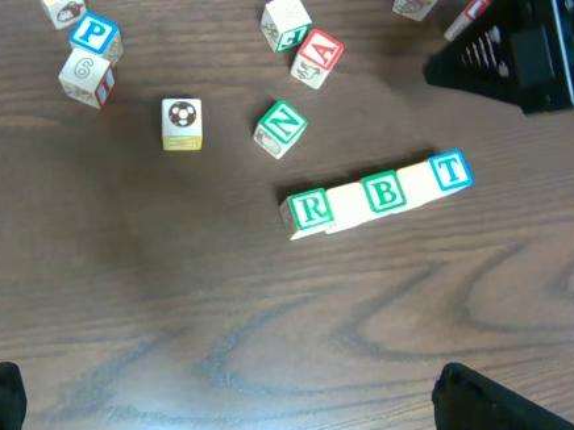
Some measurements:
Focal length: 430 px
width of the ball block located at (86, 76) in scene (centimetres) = 3.9
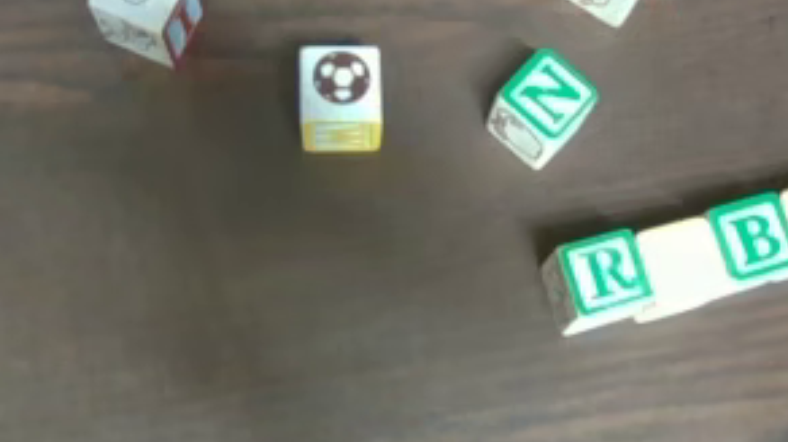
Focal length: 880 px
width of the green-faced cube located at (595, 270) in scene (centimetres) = 3.7
